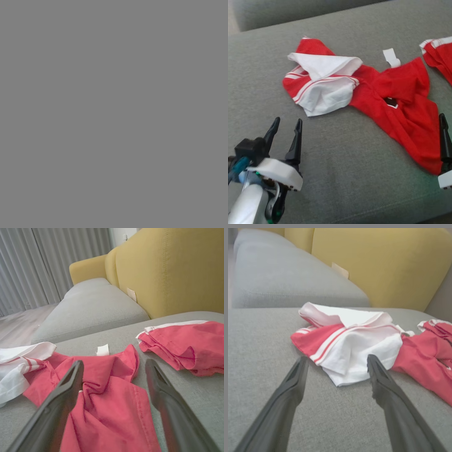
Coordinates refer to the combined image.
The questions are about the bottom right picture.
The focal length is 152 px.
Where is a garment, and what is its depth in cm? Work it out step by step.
Pixel: (355, 346)
Opposite edges: (291, 340), (397, 353)
Size in pixels = sqrt((397 - 291)**2 + (353 - 340)**2) = 107 px
Actual size ~ 15.3 cm
Depth = focal length * actual size / size in pixels = 152 * 15.3 / 107 = 21.7 cm
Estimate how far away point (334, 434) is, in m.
0.151
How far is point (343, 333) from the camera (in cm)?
20.4
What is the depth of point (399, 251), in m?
0.614
